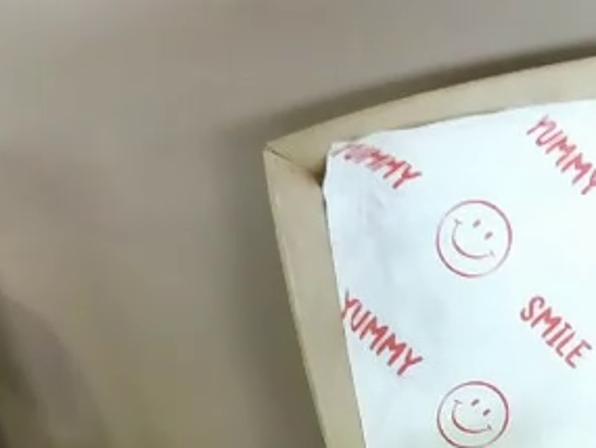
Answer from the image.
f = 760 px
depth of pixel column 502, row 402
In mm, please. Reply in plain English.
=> 181 mm.
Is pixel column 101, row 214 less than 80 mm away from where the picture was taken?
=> no
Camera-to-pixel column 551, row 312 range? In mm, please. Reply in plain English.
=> I'd say 178 mm.
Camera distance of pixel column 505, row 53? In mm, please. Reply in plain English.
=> Roughly 172 mm.
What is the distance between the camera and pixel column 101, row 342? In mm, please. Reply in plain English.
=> Approximately 181 mm.
